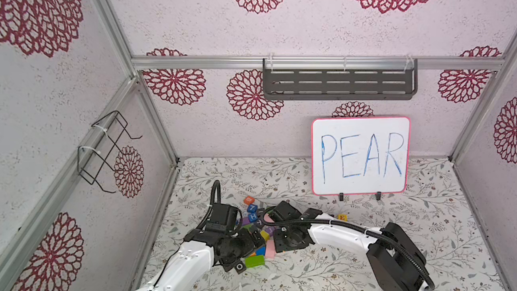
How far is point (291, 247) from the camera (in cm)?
87.0
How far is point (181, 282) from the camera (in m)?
0.506
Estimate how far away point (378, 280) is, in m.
0.601
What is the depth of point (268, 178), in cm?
117.5
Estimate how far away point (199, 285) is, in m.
0.898
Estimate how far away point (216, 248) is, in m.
0.618
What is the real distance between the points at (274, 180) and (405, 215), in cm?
50.9
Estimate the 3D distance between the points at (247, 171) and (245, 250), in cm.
48.0
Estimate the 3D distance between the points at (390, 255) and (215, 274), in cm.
58.6
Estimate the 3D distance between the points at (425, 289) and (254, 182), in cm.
74.4
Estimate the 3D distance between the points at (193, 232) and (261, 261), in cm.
35.1
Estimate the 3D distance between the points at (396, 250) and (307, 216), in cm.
22.4
